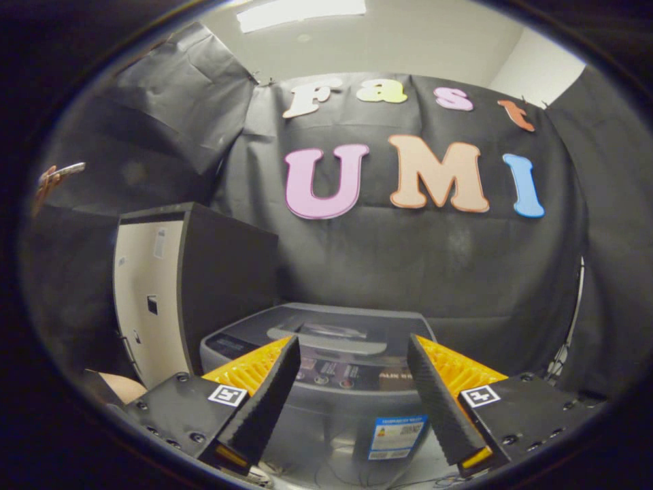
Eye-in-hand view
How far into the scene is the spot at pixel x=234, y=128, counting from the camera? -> 30.4 inches
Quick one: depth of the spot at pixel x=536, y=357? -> 14.3 inches
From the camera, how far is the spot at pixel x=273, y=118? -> 29.5 inches
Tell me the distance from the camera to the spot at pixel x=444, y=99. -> 23.3 inches
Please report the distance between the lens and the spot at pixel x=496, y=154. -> 20.1 inches
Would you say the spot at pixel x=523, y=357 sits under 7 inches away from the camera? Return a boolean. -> False
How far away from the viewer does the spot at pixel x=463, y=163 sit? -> 20.7 inches
